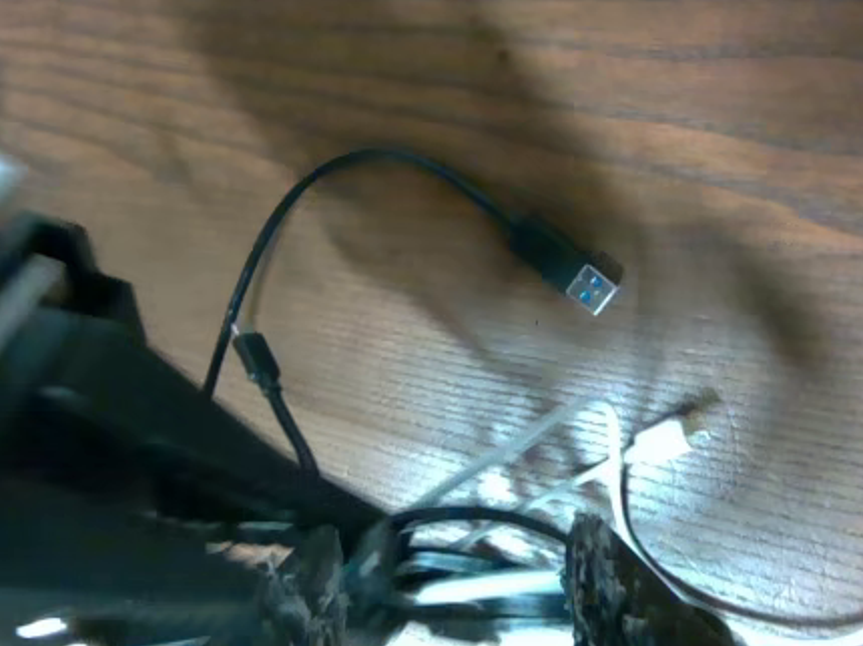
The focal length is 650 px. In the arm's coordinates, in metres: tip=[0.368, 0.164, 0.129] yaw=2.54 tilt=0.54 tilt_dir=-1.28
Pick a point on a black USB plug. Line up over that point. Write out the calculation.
Black USB plug: at (581, 271)
Spot straight below the gripper: (613, 420)
Offset right in the image ≈ -0.012 m
Offset up in the image ≈ 0.050 m
Image right, in the arm's axes = (cos(yaw), sin(yaw)) = (cos(2.54), sin(2.54)) = (-0.824, 0.566)
Image up, in the arm's axes = (-sin(yaw), cos(yaw)) = (-0.566, -0.824)
Move = offset right · image right + offset up · image up = -0.012 · (-0.824, 0.566) + 0.050 · (-0.566, -0.824) = (-0.018, -0.048) m
New position = tip + move = (0.368, 0.164) + (-0.018, -0.048) = (0.350, 0.116) m
Distance to move = √((-0.018)² + (-0.048)²) = 0.051 m
Already lined up (within 0.02 m)? 0.051 ≥ 0.02, so no
